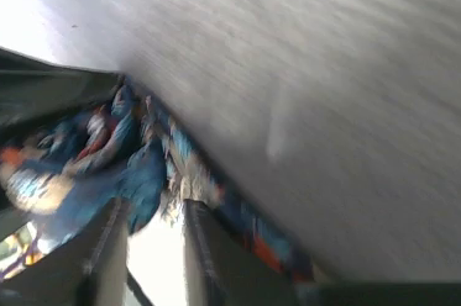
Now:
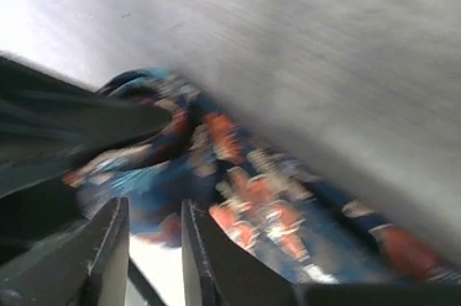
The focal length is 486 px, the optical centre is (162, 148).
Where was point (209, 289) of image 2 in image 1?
on the gripper
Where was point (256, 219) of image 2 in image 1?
hidden
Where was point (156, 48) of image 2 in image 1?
[103, 61]
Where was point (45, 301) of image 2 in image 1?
on the gripper
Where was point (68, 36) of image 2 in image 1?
[34, 39]
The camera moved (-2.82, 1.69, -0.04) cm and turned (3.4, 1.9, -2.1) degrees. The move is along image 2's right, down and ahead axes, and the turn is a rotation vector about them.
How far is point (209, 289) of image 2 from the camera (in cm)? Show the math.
In image 1: it moves with the camera, so can't triangulate
Depth by eye ≈ 8.6 cm
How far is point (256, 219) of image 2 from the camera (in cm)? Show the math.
In image 1: hidden, so can't triangulate
Depth by eye ≈ 16.8 cm
